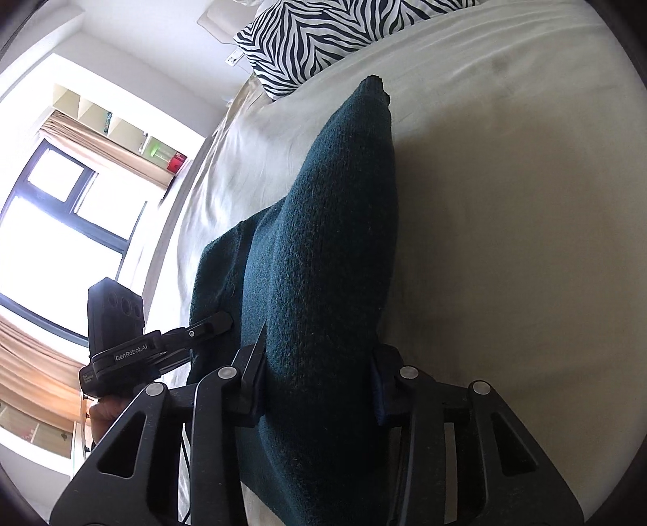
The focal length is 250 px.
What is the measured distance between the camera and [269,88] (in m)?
0.528

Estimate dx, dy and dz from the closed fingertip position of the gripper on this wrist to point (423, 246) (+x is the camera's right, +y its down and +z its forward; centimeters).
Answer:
(6.9, -4.5, 2.0)

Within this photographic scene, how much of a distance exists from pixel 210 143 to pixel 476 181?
186.2 cm

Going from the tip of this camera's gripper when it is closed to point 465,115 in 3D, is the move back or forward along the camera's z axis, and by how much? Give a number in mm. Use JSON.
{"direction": "forward", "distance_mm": 26}

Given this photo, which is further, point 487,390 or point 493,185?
point 493,185

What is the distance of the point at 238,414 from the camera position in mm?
68

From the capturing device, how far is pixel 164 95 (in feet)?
4.402

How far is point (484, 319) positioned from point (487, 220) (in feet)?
0.195

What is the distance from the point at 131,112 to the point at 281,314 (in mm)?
2183

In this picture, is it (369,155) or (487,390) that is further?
(369,155)

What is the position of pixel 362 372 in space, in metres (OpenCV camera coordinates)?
(0.019, 0.045, 0.090)

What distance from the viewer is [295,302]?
9.6 centimetres

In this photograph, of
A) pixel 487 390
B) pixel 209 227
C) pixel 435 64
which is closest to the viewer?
pixel 487 390

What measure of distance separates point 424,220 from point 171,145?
7.156 ft

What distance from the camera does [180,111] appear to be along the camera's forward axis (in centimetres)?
145.2

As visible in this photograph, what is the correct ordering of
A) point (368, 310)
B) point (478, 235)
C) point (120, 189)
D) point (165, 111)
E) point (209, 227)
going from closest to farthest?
point (368, 310) < point (478, 235) < point (209, 227) < point (165, 111) < point (120, 189)

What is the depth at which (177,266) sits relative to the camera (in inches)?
18.72

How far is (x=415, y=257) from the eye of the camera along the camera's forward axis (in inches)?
5.95

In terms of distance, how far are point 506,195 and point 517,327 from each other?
0.261ft

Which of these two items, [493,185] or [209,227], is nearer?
[493,185]

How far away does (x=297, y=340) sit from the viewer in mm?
91

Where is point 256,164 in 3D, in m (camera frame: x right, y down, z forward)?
(-0.099, -0.162, 0.402)

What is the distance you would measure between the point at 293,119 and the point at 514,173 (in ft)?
1.205

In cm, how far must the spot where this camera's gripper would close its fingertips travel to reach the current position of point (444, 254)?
8.7

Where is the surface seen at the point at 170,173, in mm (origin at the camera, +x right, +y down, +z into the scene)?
(-1365, -809, 1976)

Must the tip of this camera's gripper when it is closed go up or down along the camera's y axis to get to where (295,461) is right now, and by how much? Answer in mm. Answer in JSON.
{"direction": "down", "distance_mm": 44}

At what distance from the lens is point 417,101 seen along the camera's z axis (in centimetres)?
19.8
